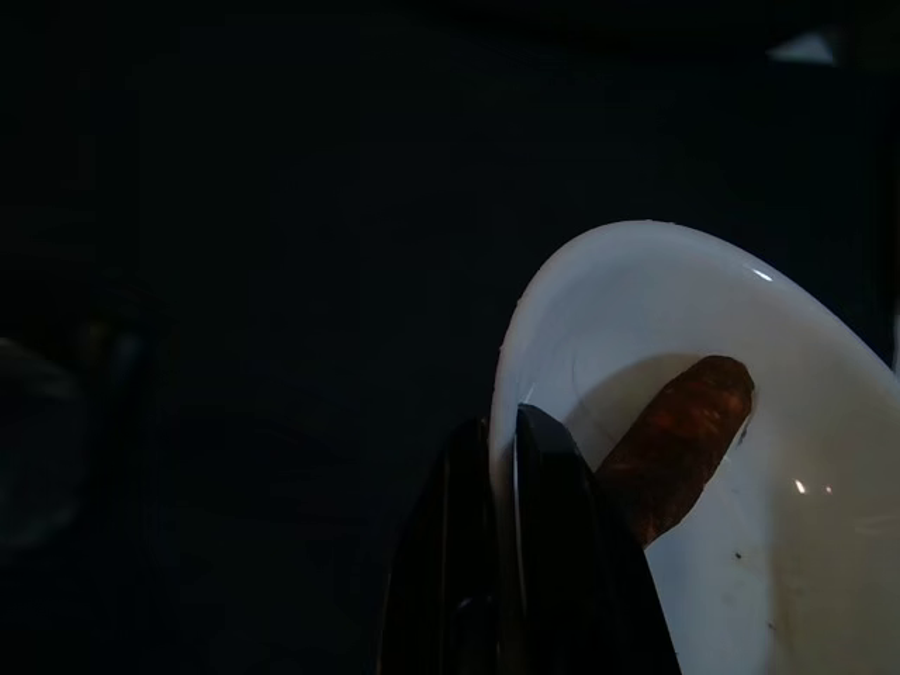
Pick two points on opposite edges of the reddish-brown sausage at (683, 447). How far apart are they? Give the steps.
Actual size ~ 2.5 cm
Opposite edges: (640, 413), (713, 471)
Size in pixels = sqrt((713 - 640)**2 + (471 - 413)**2) = 93 px
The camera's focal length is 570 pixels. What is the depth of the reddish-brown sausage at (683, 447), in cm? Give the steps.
Depth = focal length * actual size / size in pixels = 570 * 2.5 / 93 = 15.3 cm
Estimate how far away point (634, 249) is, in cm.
14.2
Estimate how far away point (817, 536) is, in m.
0.157
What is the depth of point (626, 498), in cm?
12.0
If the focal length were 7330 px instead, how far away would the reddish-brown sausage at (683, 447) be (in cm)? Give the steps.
Depth = focal length * actual size / size in pixels = 7330 * 2.5 / 93 = 197.0 cm
